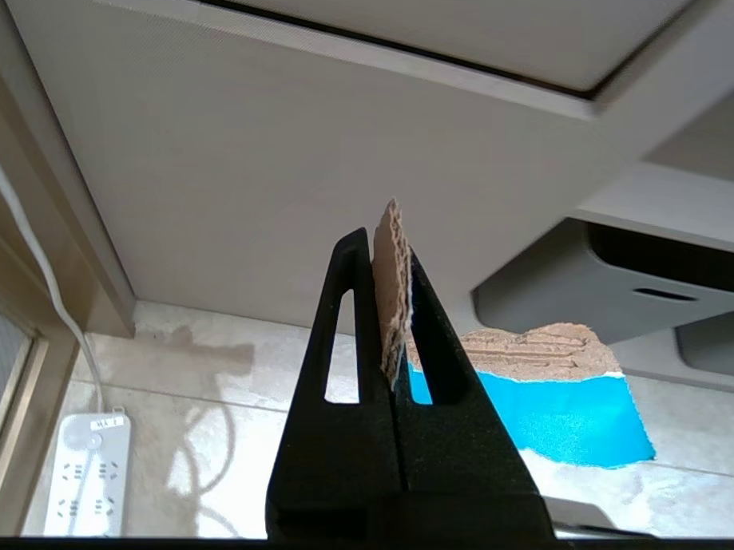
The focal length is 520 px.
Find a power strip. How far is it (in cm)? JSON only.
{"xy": [93, 441], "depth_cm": 67.0}
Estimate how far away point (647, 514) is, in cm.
81.2
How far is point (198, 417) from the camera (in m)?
0.733
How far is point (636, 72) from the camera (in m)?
0.291
